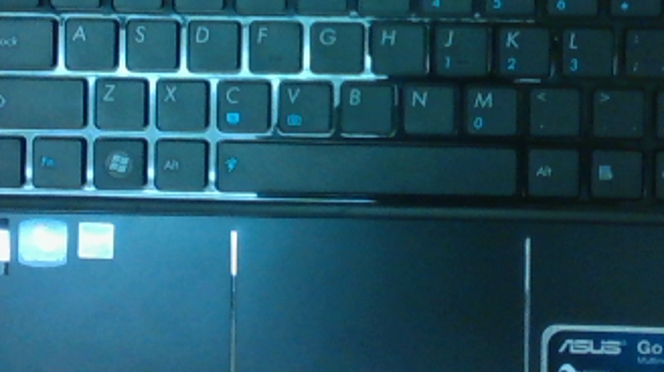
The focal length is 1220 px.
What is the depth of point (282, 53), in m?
0.339
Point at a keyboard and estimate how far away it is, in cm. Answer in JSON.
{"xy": [650, 15], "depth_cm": 33.6}
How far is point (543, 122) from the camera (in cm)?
33.4
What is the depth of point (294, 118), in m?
0.338
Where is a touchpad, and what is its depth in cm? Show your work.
Location: (381, 332)
Opposite edges: (236, 328), (525, 334)
Size in pixels = sqrt((525 - 236)^2 + (334 - 328)^2) = 289 px
Actual size: about 7.9 cm
Distance from the camera = focal length * actual size / size in pixels = 1220 * 7.9 / 289 = 33.3 cm
